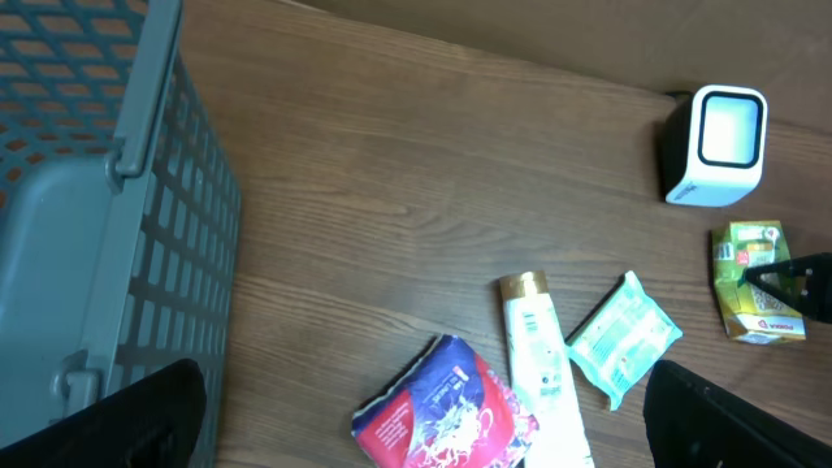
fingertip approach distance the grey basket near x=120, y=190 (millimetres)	118
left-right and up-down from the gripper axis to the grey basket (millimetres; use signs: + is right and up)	(-142, 3)
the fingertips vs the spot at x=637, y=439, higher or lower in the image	higher
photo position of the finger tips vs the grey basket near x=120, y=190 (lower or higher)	lower
